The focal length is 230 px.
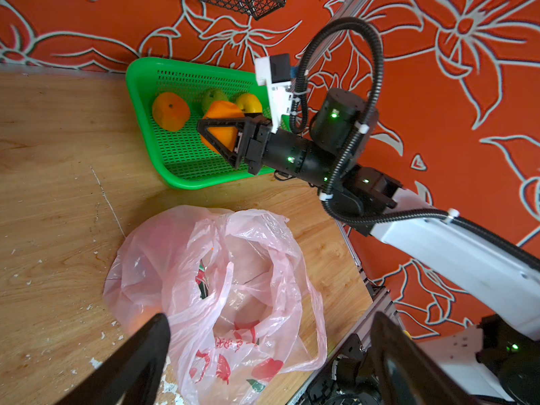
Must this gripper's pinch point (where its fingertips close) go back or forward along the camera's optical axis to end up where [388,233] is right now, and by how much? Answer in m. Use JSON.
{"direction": "forward", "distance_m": 0.190}

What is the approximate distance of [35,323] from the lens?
1.012 ft

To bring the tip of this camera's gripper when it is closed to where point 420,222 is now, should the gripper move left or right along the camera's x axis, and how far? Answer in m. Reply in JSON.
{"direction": "right", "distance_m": 0.175}

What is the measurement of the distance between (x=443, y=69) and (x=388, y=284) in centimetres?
57.7

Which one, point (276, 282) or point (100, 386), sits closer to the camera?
point (100, 386)

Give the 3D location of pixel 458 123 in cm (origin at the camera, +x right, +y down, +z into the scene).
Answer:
(43.1, -17.1, 51.7)

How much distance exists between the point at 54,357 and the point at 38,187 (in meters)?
0.233

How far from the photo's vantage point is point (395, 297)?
733 millimetres

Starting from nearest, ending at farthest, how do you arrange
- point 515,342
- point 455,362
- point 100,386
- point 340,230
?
1. point 100,386
2. point 515,342
3. point 455,362
4. point 340,230

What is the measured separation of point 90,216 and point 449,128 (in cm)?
76.2

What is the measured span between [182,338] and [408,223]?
0.906 ft

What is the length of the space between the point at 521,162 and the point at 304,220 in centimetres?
46.9

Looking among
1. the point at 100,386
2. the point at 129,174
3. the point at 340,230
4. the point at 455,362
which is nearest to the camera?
the point at 100,386

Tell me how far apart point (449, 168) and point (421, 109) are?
0.152 meters

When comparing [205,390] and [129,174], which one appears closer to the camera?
[205,390]

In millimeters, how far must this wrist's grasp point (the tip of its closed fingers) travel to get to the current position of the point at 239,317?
399

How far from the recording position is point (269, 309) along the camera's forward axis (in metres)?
0.467

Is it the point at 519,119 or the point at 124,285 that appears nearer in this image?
the point at 124,285

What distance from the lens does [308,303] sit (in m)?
0.560

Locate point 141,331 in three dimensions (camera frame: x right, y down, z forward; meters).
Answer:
(-0.045, 0.042, 0.081)

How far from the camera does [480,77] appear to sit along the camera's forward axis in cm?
47.3

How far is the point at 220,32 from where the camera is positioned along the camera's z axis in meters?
0.532

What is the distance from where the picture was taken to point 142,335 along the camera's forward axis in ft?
0.261

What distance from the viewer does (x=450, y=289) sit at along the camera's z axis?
0.612 metres

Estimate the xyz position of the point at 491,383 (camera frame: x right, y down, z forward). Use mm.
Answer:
(252, 193, 266)

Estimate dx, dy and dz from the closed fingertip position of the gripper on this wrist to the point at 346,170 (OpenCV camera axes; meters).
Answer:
(0.101, -0.087, 0.200)

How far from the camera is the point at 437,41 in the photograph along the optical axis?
50.8 centimetres
